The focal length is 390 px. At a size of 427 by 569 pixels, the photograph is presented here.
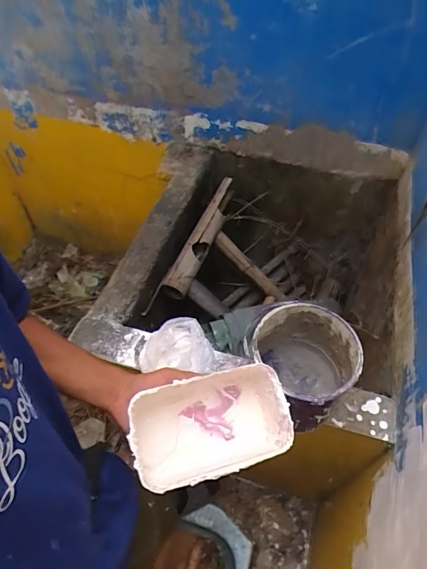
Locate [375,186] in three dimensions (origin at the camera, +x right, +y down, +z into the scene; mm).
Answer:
(551, -334, 1330)

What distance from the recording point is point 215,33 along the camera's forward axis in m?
1.053

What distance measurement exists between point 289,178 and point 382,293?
0.527 m

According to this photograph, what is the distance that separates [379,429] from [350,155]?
0.894 metres

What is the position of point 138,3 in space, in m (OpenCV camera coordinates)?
(-0.206, -0.771, 1.072)

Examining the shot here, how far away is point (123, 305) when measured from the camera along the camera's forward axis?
958mm

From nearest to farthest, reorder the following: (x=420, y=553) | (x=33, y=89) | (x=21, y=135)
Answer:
(x=420, y=553) → (x=33, y=89) → (x=21, y=135)

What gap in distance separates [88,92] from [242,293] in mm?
886

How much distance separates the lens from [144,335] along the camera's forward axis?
0.918m

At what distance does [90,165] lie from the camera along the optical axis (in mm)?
1617

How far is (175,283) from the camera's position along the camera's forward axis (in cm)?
114.3

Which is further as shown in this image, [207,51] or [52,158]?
[52,158]

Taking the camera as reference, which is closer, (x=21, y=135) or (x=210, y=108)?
(x=210, y=108)

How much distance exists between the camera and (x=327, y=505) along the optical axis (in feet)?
3.959

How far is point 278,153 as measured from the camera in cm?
136.0

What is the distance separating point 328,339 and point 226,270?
676 mm

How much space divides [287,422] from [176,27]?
3.580ft

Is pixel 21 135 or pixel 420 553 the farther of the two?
pixel 21 135

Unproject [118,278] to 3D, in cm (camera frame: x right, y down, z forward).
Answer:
(-25.1, -1.5, 102.8)

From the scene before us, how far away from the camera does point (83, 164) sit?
1620mm

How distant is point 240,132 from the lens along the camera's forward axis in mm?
1337

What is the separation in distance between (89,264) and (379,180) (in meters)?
1.480

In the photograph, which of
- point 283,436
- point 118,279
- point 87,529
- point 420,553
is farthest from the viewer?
point 118,279
